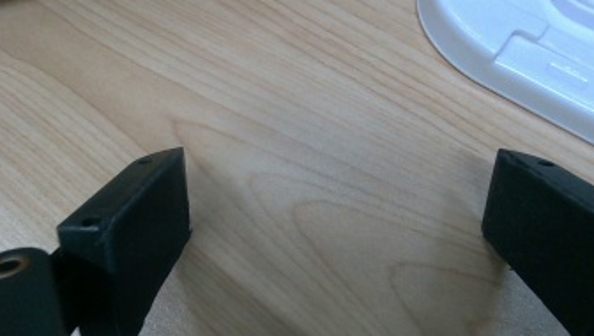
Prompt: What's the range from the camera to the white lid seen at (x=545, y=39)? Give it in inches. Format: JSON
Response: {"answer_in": 4.6}

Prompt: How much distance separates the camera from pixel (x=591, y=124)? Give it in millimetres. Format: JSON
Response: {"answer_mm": 110}

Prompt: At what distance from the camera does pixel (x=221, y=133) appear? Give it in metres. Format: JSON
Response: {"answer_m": 0.116}

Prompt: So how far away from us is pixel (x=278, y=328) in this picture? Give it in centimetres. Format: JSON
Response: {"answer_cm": 9.2}

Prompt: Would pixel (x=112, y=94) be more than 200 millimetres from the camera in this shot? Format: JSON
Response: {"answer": false}

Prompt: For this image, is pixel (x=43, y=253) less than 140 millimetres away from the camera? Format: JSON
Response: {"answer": true}

